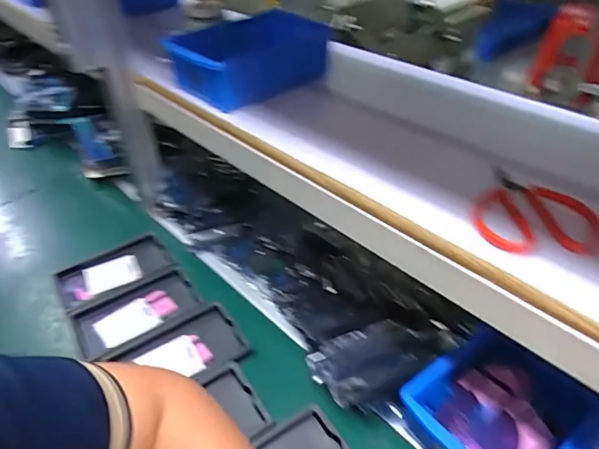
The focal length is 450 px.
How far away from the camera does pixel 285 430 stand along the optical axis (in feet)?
1.53

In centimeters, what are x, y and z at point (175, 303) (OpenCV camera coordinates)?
(-16.5, 10.5, 60.1)

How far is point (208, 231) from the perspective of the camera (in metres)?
0.69

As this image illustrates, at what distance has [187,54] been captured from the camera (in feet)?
1.74

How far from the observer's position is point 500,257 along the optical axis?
1.169 ft

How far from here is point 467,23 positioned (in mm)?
1614

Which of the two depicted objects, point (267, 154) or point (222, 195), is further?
point (222, 195)

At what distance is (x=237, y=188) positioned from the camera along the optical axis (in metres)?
0.76

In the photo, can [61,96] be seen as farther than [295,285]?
Yes

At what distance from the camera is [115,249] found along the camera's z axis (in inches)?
26.23

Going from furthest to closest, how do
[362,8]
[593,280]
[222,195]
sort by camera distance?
[362,8], [222,195], [593,280]

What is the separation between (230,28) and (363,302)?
403 mm

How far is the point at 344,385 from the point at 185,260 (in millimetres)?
311

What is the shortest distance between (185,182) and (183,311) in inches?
10.37

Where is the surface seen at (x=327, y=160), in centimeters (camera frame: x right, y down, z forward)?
(3.3, -7.5, 52.9)

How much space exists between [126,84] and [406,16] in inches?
39.88

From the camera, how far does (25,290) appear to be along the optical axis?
85.9 cm

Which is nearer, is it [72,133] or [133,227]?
[133,227]

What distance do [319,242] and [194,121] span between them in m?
0.23

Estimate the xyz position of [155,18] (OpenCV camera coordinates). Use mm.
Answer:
(-263, -378, 825)

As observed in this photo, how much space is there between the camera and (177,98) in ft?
1.90

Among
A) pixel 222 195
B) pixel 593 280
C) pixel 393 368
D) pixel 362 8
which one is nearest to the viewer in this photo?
pixel 593 280

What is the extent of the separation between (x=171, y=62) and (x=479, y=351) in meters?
0.54
